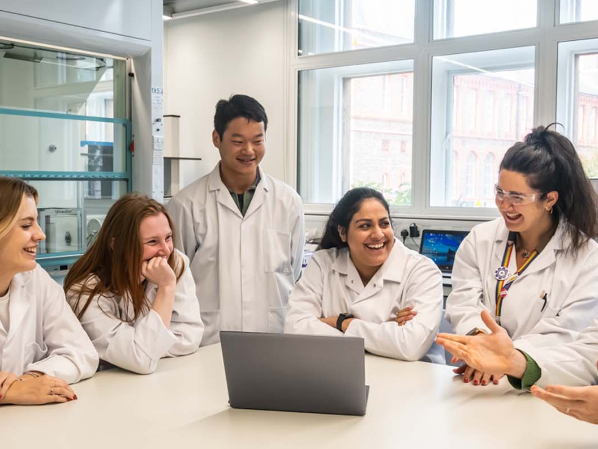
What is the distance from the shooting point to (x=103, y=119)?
352 cm

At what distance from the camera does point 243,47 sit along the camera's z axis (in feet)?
19.9

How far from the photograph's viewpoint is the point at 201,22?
20.6ft

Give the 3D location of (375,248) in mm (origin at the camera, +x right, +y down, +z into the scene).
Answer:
(270, 85, 2602)

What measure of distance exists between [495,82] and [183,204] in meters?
2.92

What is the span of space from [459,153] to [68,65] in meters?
2.95

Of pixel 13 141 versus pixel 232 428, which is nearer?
pixel 232 428

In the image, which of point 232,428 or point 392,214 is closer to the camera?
point 232,428

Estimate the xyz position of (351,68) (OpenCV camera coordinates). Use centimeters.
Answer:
(41, -123, 575)

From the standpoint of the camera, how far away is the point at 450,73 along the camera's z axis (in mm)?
5299

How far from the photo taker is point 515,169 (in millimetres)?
2465

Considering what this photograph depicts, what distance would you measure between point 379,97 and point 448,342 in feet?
12.9

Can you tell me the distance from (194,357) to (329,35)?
12.8 ft

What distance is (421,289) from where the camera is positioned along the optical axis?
2.59 metres

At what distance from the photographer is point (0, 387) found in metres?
1.78

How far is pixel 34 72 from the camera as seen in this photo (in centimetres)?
331

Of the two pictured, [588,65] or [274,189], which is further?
[588,65]

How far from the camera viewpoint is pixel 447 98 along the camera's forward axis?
17.5 ft

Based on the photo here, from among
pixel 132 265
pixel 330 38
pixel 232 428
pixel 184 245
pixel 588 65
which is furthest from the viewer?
pixel 330 38

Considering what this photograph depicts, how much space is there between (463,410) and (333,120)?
422 centimetres

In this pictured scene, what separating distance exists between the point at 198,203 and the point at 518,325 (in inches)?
53.7

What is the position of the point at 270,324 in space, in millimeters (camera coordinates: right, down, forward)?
(-123, 427, 3065)

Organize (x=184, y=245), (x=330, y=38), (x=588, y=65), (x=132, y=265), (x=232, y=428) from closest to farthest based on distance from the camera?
(x=232, y=428) → (x=132, y=265) → (x=184, y=245) → (x=588, y=65) → (x=330, y=38)
